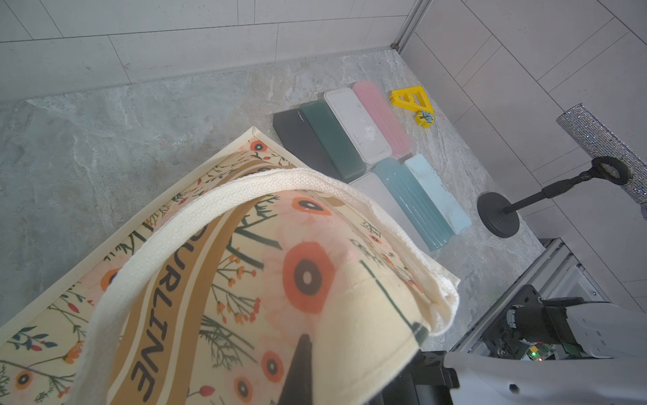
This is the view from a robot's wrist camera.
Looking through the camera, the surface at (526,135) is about 618 mm away.
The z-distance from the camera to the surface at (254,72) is 533 mm.
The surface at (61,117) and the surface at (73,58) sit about 98 mm from each other.
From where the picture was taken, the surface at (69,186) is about 346 mm away.
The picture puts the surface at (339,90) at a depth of 549 mm.
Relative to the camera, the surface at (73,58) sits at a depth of 384 mm.
